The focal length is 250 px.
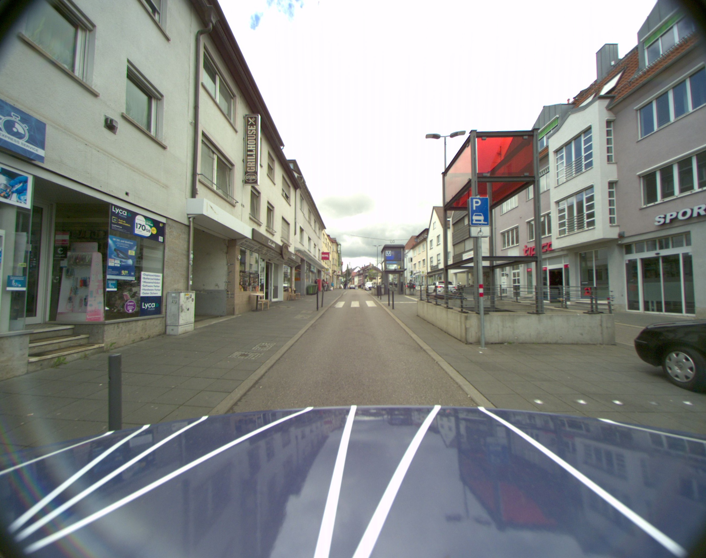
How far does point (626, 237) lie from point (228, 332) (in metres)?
17.1

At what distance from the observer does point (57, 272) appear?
464cm

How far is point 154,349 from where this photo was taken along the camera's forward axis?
547cm

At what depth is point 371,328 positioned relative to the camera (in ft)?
28.0

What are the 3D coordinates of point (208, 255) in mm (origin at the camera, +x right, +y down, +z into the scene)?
(-5852, -1032, 9952)

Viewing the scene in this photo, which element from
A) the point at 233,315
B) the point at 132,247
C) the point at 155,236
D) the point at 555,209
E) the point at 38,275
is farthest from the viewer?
the point at 555,209

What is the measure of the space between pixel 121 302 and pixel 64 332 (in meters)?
1.05

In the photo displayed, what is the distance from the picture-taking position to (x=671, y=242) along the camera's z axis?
33.1ft

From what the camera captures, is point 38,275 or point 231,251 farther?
point 231,251

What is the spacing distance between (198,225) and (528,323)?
890 cm

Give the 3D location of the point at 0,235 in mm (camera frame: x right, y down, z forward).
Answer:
(-4773, -629, 3348)

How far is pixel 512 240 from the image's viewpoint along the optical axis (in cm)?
2009

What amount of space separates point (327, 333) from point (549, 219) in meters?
16.9

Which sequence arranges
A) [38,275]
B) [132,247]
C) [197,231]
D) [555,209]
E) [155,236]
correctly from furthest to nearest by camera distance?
[555,209], [197,231], [132,247], [155,236], [38,275]

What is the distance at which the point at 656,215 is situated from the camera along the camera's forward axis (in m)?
10.3

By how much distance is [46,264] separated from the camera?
4.64 meters

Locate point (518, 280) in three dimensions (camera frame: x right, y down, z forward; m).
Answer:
(12.94, -0.11, 19.59)

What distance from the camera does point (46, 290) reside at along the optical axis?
15.0 feet

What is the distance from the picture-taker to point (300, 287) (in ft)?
77.0

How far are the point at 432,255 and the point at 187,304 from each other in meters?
39.0

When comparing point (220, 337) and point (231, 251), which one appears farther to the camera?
point (231, 251)

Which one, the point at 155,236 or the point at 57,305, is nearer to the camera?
the point at 57,305

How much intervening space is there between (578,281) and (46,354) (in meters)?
20.4
